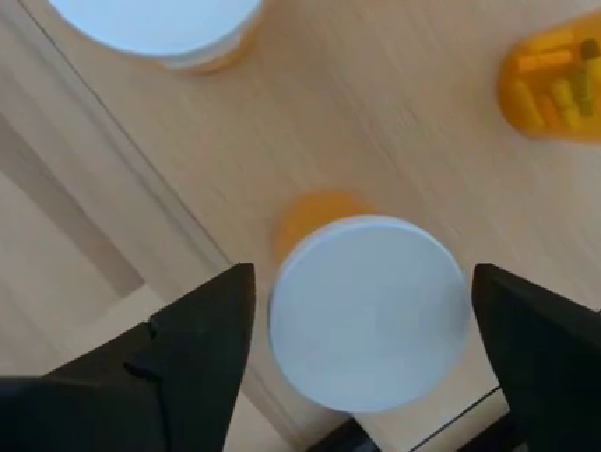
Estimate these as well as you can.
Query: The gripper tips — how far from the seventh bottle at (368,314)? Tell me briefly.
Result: Straight-line range from the fingertips to the seventh bottle at (368,314): 1.2cm.
